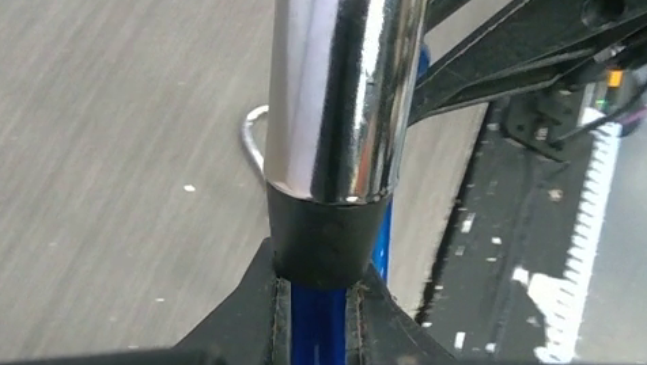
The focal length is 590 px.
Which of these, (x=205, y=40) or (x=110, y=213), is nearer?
(x=110, y=213)

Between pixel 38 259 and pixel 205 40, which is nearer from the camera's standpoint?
pixel 38 259

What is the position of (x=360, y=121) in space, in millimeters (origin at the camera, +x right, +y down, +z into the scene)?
(6, -10, 97)

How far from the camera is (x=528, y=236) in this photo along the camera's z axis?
1.598ft

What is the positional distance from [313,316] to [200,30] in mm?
387

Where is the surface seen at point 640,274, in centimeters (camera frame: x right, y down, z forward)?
(28.1, 8.2, 50.9)

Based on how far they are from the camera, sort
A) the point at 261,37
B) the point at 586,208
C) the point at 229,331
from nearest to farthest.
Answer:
the point at 229,331 → the point at 261,37 → the point at 586,208

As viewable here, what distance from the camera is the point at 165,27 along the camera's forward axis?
17.88 inches

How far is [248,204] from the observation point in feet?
1.420

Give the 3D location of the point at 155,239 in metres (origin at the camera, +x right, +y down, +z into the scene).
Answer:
(-0.116, 0.040, 0.408)

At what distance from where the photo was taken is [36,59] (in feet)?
1.380

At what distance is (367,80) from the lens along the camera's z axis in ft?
0.308

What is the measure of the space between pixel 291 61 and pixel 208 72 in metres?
0.376

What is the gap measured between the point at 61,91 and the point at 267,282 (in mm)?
367

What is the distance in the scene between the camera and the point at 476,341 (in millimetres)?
450

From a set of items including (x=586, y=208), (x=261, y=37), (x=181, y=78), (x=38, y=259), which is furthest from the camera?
(x=586, y=208)

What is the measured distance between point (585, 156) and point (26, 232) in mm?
458

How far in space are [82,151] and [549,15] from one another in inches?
13.80

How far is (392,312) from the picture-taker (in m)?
0.101

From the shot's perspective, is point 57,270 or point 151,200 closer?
point 57,270

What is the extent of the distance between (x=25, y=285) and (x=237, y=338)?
0.346 m

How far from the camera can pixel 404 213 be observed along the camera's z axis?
0.465 m

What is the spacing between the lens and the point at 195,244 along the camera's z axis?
41.4 cm
